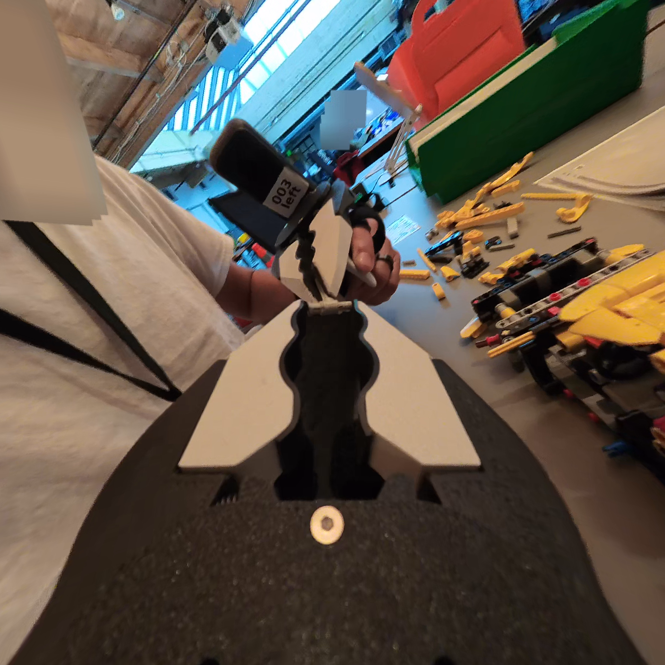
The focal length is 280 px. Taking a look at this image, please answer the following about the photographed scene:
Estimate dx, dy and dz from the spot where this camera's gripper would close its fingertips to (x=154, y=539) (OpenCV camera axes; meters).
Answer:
(-0.032, 0.053, -0.101)

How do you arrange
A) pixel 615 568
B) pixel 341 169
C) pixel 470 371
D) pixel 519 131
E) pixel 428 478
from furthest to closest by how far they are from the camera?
pixel 341 169 → pixel 519 131 → pixel 470 371 → pixel 615 568 → pixel 428 478

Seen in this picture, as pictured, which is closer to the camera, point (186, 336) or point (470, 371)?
point (470, 371)

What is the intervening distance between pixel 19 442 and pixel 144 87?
573.5 cm

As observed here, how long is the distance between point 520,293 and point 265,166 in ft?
0.733

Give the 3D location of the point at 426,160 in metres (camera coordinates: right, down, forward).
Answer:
(0.144, -0.264, 0.428)

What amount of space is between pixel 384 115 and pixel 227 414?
4590mm

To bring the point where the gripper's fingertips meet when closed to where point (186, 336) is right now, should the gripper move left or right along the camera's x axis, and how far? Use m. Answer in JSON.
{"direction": "left", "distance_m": 0.152}

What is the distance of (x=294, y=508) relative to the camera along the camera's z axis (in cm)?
5.2

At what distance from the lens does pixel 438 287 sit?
0.287 meters

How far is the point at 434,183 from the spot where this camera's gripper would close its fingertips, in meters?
0.407

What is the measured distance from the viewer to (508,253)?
0.900ft

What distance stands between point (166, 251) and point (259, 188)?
0.175m

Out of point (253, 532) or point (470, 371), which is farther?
point (470, 371)

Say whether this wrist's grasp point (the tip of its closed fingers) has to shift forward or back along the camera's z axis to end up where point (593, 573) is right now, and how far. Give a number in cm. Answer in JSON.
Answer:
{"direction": "back", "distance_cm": 10.5}

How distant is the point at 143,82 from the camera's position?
12.803 ft

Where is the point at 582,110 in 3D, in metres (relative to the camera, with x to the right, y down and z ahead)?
(0.342, -0.304, 0.382)

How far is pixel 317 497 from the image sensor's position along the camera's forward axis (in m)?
0.177

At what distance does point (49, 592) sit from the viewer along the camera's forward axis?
157 mm

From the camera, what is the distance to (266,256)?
2305 mm

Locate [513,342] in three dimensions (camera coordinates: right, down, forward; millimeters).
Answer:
(97, 5, 149)

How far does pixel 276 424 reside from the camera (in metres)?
0.072

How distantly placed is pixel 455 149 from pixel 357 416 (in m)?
0.424

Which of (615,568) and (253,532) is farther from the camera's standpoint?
(615,568)

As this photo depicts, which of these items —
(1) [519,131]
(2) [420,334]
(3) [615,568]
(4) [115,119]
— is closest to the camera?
(3) [615,568]

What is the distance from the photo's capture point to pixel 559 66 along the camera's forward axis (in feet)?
1.160

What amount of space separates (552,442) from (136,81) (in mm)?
5499
